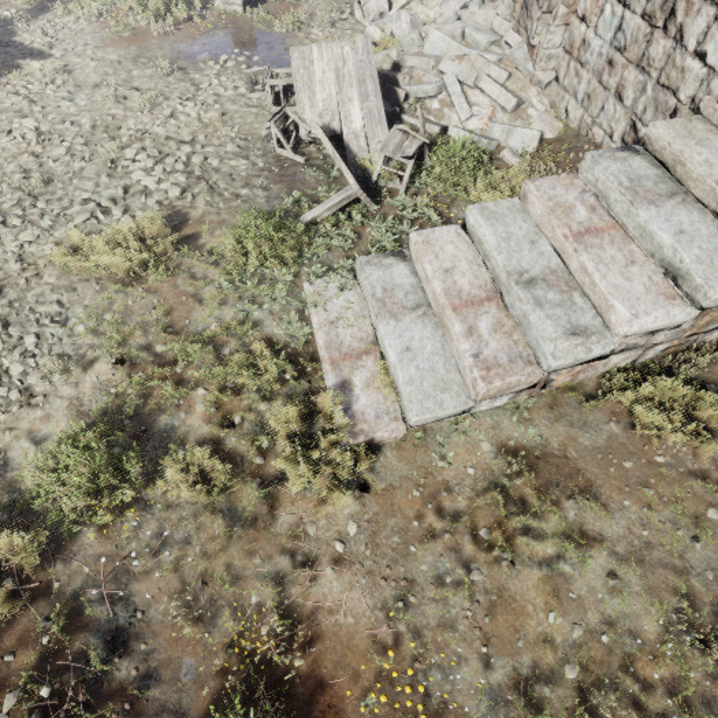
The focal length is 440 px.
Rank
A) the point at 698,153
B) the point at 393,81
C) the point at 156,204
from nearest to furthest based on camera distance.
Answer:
1. the point at 698,153
2. the point at 156,204
3. the point at 393,81

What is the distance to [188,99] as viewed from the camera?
8.37 m

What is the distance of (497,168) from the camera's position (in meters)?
7.21

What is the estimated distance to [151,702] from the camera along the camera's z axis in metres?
3.94

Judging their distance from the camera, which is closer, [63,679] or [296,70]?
[63,679]

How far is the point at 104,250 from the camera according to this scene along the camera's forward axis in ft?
19.6

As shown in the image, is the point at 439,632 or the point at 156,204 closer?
the point at 439,632

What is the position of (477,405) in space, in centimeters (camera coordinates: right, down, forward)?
(133, 51, 482)

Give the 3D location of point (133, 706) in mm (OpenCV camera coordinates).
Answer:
(-1923, 2968, 3901)

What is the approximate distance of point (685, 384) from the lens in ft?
15.4

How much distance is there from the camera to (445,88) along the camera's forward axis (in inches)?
313

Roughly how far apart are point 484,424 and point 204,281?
13.3 feet

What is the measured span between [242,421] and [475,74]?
724 cm

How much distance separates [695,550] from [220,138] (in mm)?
8736

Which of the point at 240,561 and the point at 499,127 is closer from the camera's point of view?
the point at 240,561

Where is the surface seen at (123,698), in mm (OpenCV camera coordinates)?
(-2010, 2905, 3912)

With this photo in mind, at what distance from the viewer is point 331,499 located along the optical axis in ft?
15.4

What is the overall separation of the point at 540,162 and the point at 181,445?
674 centimetres

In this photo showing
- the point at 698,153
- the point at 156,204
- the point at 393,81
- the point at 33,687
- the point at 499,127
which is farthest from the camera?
the point at 393,81

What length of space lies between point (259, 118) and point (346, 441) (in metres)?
6.52

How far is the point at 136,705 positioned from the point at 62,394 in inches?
123

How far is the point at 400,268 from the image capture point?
5653 mm

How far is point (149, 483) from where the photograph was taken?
441cm
